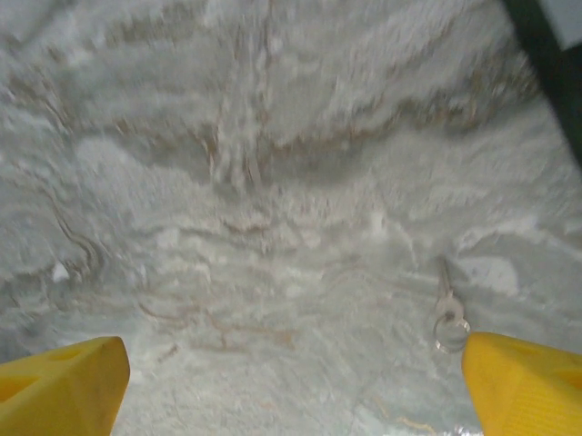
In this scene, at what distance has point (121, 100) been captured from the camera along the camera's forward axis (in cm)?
33.4

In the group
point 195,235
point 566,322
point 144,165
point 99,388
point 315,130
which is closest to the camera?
point 99,388

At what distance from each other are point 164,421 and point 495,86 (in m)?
0.332

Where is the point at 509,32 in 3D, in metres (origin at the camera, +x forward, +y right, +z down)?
(0.213, 0.132, -0.113)

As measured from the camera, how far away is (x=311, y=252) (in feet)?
0.805

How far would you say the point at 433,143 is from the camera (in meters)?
0.223

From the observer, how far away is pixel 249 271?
0.262 metres

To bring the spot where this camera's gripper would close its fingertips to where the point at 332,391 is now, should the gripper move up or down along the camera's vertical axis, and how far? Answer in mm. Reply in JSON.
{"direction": "down", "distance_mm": 77}

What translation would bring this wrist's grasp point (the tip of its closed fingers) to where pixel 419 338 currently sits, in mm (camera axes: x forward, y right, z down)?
(120, 76, 37)

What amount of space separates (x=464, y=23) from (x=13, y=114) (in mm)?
458

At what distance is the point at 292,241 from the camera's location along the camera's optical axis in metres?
0.252

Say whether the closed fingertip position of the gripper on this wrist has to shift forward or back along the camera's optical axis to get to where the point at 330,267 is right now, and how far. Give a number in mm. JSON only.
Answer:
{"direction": "forward", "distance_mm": 146}

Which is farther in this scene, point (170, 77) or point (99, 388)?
point (170, 77)

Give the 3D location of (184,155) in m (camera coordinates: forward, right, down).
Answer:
(0.297, -0.091, -0.053)

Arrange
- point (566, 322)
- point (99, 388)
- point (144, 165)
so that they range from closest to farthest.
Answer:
point (99, 388) → point (566, 322) → point (144, 165)

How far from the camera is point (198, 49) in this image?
0.305 meters

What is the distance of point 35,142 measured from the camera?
1.233 ft

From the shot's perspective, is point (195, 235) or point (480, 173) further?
point (195, 235)

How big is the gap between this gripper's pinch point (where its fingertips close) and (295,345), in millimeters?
158

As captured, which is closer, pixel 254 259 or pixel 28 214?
pixel 254 259

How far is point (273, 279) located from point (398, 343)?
0.093 metres

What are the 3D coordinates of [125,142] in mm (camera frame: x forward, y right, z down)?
(325, -153, -70)

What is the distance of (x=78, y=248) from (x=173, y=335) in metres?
0.135

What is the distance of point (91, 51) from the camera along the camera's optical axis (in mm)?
358

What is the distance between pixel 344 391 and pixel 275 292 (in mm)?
78

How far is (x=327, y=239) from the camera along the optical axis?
242mm

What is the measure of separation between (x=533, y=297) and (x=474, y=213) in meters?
0.055
